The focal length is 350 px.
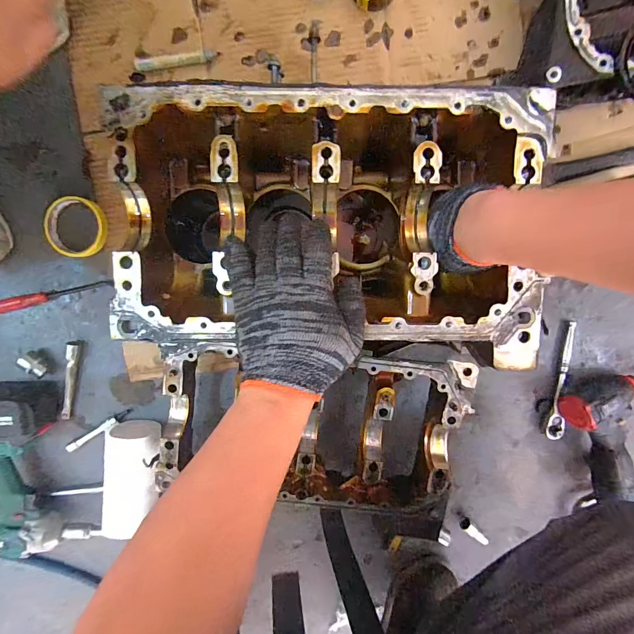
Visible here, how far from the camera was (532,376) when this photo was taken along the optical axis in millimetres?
597

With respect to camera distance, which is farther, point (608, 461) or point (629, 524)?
point (608, 461)

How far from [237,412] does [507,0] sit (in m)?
0.654

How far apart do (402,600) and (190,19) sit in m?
0.980

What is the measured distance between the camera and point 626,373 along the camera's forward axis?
0.590 metres

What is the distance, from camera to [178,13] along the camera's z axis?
0.482 m

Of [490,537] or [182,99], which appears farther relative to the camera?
[490,537]

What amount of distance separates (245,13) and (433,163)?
0.406 meters

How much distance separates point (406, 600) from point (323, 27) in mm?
924

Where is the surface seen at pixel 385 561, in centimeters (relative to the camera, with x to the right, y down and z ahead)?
(12.0, 43.1, 64.0)

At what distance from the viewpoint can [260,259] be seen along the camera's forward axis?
12.49 inches

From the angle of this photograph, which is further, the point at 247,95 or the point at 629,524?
the point at 629,524

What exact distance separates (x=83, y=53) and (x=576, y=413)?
0.913 meters

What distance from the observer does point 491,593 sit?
16.98 inches

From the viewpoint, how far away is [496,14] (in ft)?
1.562

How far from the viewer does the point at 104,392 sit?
1.895ft

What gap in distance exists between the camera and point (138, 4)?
0.479m

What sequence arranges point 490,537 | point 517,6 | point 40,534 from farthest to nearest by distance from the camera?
point 490,537 → point 40,534 → point 517,6

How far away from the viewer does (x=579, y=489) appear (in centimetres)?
62.4

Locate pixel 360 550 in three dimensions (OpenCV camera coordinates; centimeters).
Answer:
(7.8, 41.6, 64.6)

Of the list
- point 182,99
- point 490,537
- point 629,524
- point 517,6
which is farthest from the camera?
point 490,537

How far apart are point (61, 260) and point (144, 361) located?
0.202 metres

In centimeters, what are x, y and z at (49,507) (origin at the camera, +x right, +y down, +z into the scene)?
(-42.3, 29.8, 56.0)
